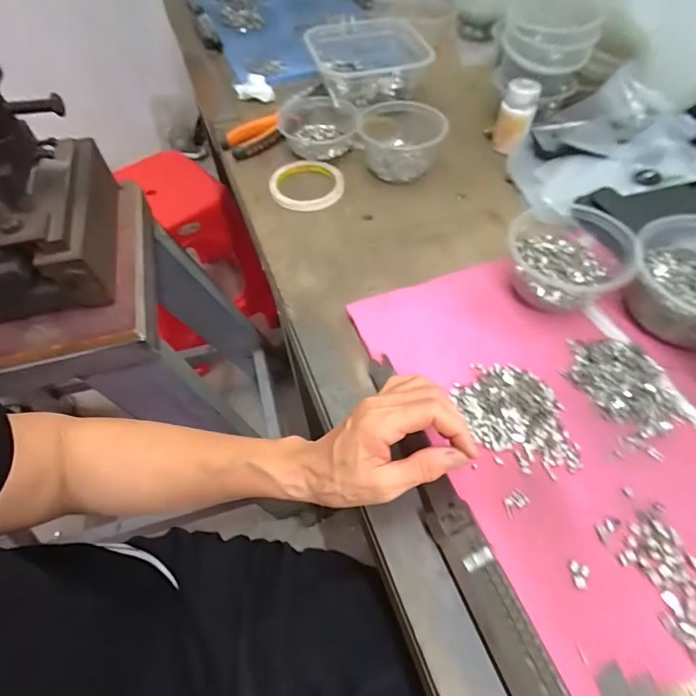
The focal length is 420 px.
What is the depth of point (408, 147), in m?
0.55
